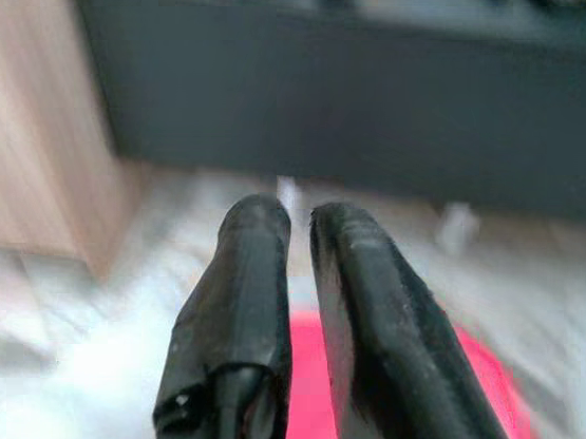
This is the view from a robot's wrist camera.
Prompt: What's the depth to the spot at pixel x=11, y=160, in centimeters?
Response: Around 64.4 cm.

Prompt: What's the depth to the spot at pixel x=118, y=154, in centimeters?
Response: Around 83.9 cm.

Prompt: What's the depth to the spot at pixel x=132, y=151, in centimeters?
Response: Around 82.9 cm.

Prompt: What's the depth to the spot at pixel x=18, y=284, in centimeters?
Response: Around 87.0 cm.

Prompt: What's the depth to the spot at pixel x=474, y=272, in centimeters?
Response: Around 101.8 cm.

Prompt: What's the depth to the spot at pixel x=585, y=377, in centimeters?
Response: Around 87.7 cm.

